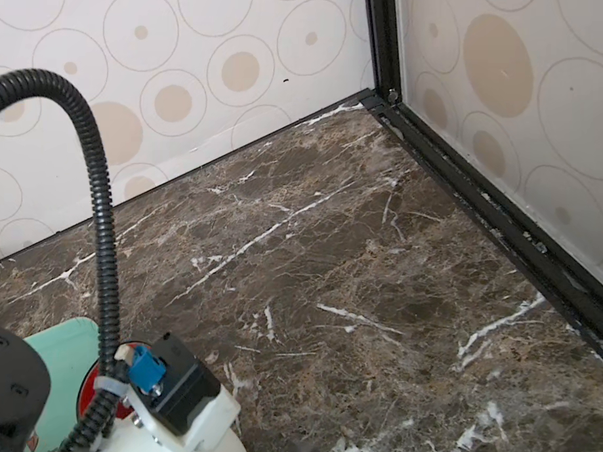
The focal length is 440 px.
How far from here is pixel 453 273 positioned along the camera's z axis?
0.48 m

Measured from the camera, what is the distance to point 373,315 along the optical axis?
0.47 metres

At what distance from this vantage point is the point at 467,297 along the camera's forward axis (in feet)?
1.51

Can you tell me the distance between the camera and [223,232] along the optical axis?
58.2 cm

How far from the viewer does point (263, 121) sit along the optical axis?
2.362 ft

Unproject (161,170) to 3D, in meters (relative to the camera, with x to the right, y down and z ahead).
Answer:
(-0.235, -0.087, 0.706)

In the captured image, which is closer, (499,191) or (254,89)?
(499,191)

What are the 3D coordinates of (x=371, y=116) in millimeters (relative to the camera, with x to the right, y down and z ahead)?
(92, -146, 668)

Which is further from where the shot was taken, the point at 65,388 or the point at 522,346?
the point at 65,388

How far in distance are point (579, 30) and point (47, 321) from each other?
0.63 metres

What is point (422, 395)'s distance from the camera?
40.8cm

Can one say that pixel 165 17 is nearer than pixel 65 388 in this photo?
No

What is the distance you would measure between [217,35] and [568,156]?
1.404ft

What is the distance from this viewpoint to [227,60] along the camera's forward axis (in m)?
0.64

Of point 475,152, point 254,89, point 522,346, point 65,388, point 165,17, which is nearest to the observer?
point 522,346

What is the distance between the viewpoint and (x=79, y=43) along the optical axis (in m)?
0.55

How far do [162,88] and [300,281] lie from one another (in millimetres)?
345

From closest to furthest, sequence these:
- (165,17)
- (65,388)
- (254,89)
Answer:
1. (65,388)
2. (165,17)
3. (254,89)

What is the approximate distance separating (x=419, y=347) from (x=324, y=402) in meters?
0.10

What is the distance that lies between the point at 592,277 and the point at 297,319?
0.905 feet

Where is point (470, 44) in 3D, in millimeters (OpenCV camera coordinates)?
(178, -188, 547)

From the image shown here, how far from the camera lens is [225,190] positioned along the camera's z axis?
0.64 meters

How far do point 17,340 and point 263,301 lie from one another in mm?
353
